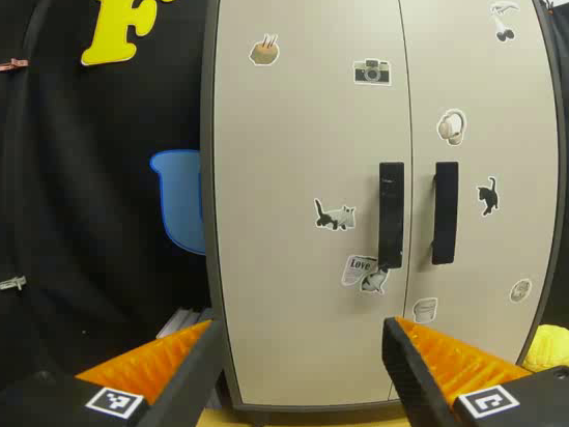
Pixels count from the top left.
> Is the spot at pixel (74, 306) at a shallower depth than the tall pale shoe cabinet near (305, 104)? (Y/N)
N
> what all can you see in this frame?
A pale two-door cabinet with dark handles and stickers, a black curtain, a yellow letter F, a blue shape, something yellow at the right edge, and two orange gripper fingers with markers.
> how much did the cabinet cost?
Can't tell the cabinet's price from a photo.
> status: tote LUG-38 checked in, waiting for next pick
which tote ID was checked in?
LUG-38
> Quick one: depth of the spot at pixel (273, 311)? Round it.
46 centimeters
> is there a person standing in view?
No, nobody is visible in the shot.
